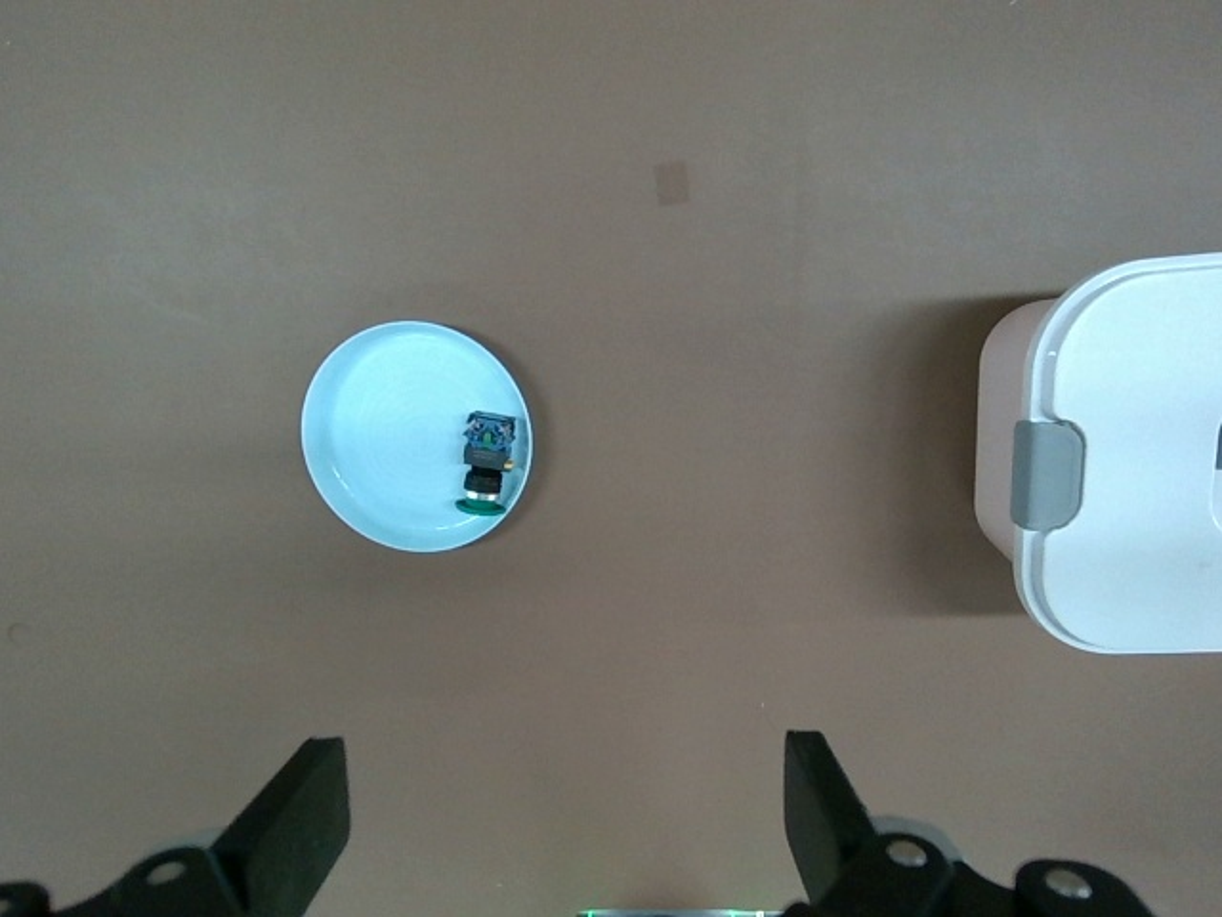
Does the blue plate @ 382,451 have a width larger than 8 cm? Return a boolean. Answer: True
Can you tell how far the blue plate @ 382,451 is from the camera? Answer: 60.4 cm from the camera.
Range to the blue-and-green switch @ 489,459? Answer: Roughly 57.2 cm from the viewpoint.
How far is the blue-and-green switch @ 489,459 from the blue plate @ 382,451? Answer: It comes to 9.9 cm.
